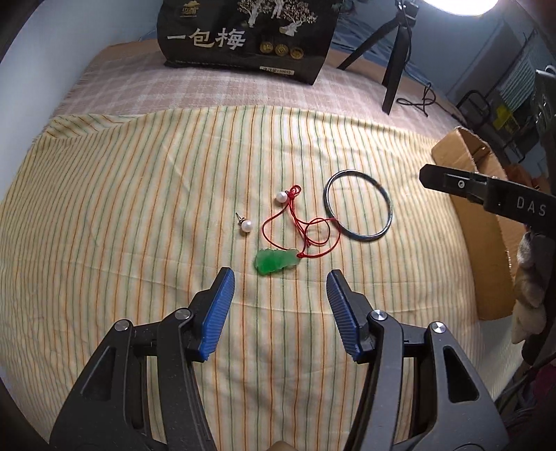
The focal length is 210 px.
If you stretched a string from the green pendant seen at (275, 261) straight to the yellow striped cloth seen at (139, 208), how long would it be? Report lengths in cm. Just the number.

11.1

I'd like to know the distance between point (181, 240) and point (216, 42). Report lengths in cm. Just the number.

25.2

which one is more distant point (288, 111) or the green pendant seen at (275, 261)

point (288, 111)

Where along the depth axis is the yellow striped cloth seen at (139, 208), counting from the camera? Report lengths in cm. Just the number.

13.9

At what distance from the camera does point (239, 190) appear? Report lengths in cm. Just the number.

16.5

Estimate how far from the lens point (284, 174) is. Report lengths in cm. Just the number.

17.9

